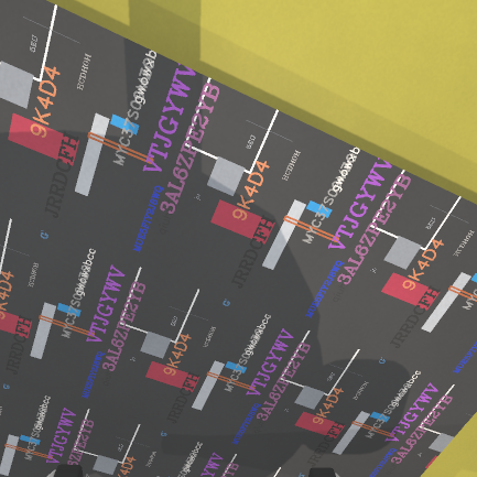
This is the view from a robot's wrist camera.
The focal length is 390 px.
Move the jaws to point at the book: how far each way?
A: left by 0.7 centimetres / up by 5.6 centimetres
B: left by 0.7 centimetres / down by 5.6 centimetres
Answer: A: left by 0.7 centimetres / up by 5.6 centimetres
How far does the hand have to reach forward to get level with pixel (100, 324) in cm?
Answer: 1.4 centimetres
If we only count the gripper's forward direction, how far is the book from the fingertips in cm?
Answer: 1.5 centimetres
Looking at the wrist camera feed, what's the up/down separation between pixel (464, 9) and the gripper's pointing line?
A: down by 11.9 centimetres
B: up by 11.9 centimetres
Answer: B: up by 11.9 centimetres
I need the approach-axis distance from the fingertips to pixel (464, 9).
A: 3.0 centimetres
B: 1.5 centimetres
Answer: A: 3.0 centimetres
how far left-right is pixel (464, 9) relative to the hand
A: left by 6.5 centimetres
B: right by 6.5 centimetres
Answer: B: right by 6.5 centimetres
